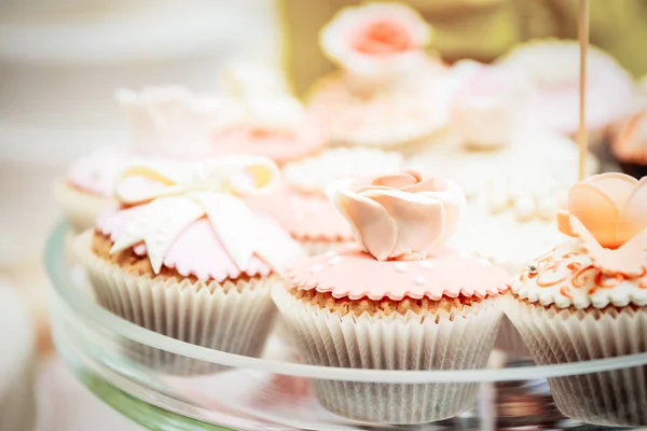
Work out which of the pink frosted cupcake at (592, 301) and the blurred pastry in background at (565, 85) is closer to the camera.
pink frosted cupcake

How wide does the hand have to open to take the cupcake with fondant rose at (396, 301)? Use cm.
6.9

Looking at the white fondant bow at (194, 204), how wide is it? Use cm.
5.2

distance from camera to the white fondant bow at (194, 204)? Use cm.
42.6

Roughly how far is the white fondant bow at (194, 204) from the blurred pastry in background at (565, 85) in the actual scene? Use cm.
21.9

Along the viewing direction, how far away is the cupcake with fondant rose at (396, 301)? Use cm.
38.2

